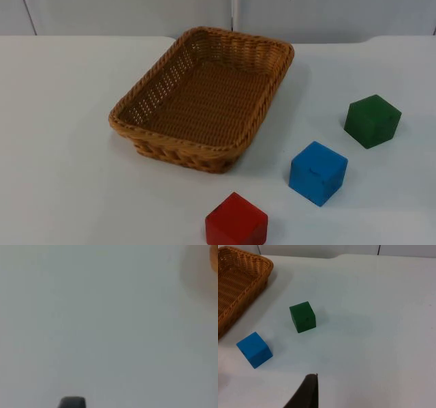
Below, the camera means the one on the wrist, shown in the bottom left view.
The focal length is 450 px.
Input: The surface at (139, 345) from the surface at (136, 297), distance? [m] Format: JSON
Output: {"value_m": 0.067}
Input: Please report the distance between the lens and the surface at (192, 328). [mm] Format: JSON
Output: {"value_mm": 512}
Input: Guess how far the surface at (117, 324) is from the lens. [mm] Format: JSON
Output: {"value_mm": 509}
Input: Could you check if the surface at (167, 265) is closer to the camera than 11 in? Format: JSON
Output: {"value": false}
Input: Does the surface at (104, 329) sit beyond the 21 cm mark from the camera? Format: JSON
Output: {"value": true}
